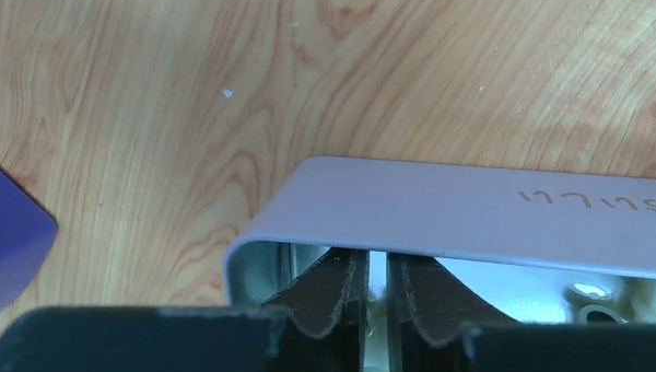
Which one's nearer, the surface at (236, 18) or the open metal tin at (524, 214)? open metal tin at (524, 214)
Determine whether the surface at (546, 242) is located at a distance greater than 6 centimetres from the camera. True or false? True.
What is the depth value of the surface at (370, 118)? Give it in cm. 14.3
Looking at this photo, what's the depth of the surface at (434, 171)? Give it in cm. 13.7
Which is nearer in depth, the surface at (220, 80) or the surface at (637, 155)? surface at (637, 155)
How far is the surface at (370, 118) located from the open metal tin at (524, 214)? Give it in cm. 5.5
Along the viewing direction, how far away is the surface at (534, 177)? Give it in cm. 13.1
